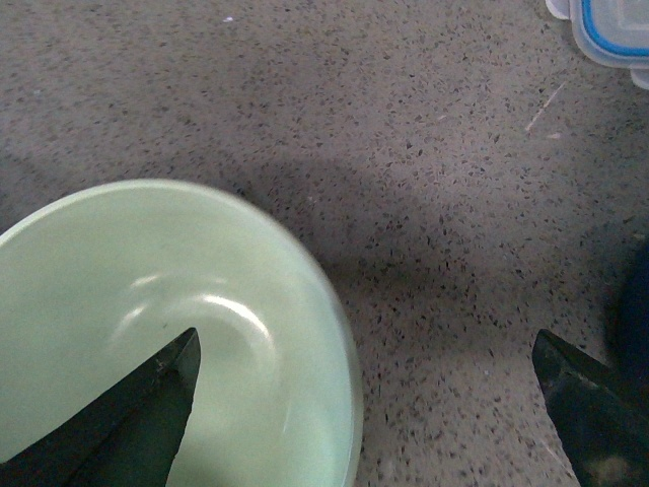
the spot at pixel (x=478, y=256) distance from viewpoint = 17 cm
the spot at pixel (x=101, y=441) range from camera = 6 cm
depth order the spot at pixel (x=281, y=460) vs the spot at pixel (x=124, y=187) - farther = The spot at pixel (x=281, y=460)
